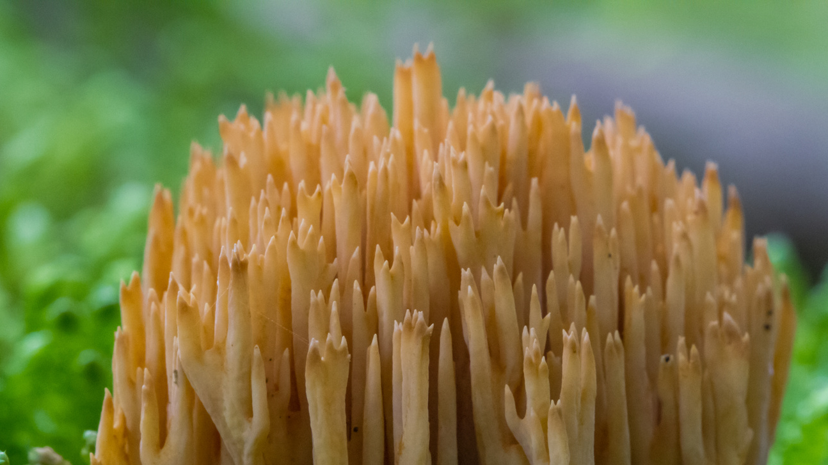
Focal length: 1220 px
> Looking at this photo, is point column 675, row 191 farther from the camera than point column 53, row 426? (yes/no)
no
> distance from camera to the orange-tinged fungus crown near column 454, row 341?
The depth is 143 mm.
> Compute the depth of point column 728, row 219 in camera coordinates.
Depth: 162 mm.
> Say the depth of point column 352, row 302.
I'd estimate 140 mm.
